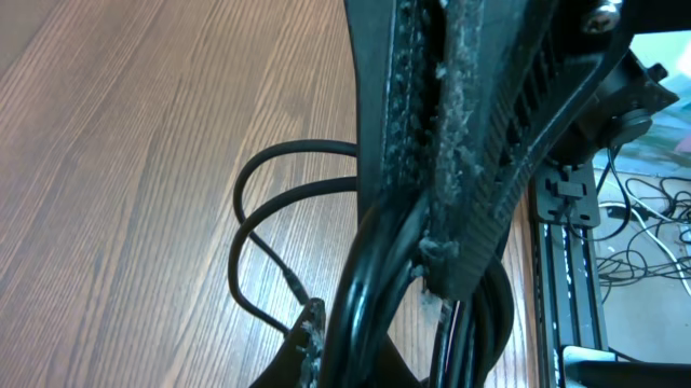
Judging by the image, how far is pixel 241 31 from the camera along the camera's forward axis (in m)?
0.540

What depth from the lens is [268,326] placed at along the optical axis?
0.365 metres

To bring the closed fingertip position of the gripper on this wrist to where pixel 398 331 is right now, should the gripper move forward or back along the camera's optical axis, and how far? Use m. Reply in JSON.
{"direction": "forward", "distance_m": 0.269}

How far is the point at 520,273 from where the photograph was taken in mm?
389

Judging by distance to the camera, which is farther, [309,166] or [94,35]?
[94,35]

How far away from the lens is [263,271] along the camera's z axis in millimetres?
389

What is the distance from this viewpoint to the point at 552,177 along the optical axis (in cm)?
40.2

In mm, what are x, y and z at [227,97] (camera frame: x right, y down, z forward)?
(-166, -135, 488)

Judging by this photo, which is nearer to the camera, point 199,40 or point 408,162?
point 408,162

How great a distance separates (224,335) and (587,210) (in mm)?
418

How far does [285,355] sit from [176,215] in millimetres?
400

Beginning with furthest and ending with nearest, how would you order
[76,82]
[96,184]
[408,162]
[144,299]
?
[76,82] → [96,184] → [144,299] → [408,162]

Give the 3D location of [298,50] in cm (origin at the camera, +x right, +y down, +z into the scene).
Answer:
(-7.2, -21.7, 52.5)

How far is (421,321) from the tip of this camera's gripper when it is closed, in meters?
0.301

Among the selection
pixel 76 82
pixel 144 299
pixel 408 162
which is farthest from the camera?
pixel 76 82

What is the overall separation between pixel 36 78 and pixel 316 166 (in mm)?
434

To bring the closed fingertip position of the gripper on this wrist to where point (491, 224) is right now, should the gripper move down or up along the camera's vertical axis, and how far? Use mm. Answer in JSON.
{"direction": "up", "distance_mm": 28}

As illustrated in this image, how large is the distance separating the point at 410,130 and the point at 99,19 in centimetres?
68.8

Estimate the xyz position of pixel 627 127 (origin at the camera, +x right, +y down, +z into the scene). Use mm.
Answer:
(242, -57, 299)

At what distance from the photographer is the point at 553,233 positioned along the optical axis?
38.5 cm

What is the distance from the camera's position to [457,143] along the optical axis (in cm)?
5.3

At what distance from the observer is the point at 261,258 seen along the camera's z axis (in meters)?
0.395

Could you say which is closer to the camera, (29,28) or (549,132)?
(549,132)

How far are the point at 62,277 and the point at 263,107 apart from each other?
308 millimetres

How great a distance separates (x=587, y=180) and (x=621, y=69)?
5.86 inches

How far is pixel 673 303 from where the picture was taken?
48.09 inches

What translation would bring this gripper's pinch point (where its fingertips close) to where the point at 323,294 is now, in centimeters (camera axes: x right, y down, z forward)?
(-2.4, 7.5, 28.3)
